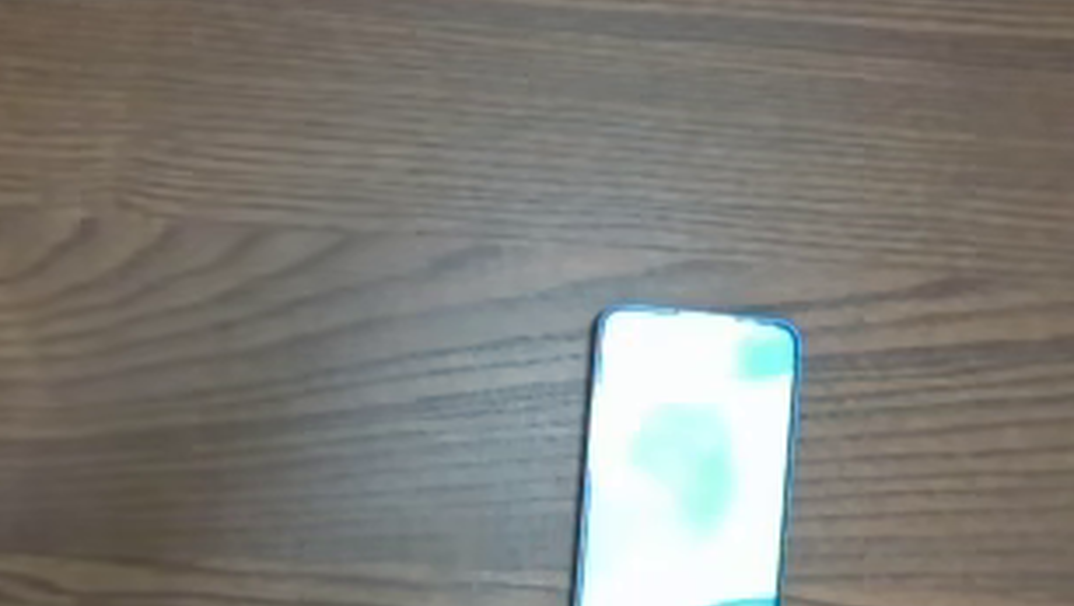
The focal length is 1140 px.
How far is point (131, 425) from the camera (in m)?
0.41
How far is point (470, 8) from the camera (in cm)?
42.0
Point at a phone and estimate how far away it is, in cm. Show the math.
Position in the image: (690, 390)
Edges: (582, 522), (784, 539)
Span in pixels = sqrt((784 - 582)^2 + (539 - 522)^2) = 203 px
True span: about 7.5 cm
Distance = focal length * true span / span in pixels = 1140 * 7.5 / 203 = 42.1 cm
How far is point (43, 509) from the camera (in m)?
0.40
